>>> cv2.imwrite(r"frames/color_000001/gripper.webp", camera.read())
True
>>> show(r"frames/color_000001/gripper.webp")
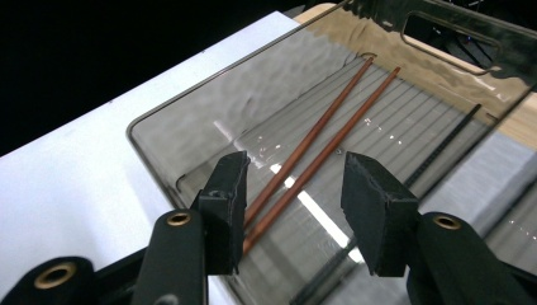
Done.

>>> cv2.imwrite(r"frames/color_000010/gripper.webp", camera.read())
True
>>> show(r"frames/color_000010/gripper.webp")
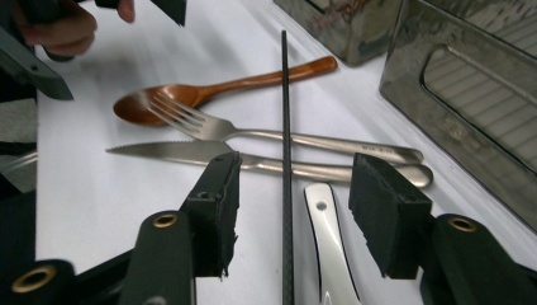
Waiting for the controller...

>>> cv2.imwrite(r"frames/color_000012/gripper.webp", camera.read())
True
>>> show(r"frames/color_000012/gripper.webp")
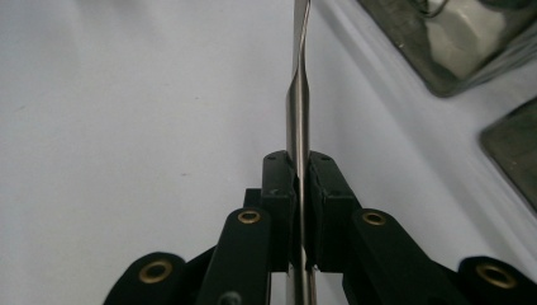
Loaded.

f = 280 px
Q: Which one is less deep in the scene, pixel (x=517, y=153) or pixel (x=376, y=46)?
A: pixel (x=517, y=153)
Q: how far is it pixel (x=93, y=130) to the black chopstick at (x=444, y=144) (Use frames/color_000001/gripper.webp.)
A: approx. 13.2 inches
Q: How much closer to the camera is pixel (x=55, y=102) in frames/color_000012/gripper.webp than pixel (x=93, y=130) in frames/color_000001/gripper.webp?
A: 4.7 inches
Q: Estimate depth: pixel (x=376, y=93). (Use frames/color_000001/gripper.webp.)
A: approx. 10.5 inches
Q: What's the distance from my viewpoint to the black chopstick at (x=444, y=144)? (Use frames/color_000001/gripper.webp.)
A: approx. 9.0 inches
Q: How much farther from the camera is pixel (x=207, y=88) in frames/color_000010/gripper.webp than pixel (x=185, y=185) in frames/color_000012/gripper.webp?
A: 3.0 inches
